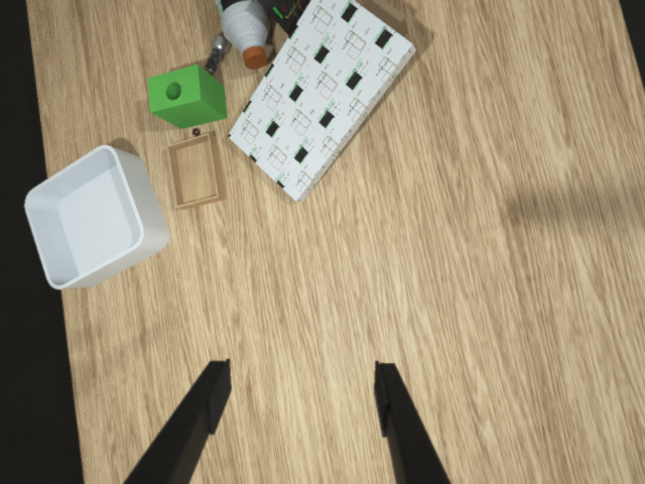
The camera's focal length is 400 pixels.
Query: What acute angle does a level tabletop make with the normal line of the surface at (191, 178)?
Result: 90 deg
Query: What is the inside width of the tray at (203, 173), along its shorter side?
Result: 6.4 centimetres
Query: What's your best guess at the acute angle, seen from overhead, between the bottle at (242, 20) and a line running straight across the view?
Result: 74 deg
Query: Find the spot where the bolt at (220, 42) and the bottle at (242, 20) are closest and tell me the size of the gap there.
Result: 0.8 centimetres
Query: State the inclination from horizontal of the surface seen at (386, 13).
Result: 0 deg
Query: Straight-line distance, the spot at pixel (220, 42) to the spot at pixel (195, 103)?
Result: 10.7 centimetres
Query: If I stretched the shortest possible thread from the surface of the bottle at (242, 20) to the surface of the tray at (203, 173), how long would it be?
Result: 10.0 centimetres
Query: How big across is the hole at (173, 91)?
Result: 2.3 centimetres
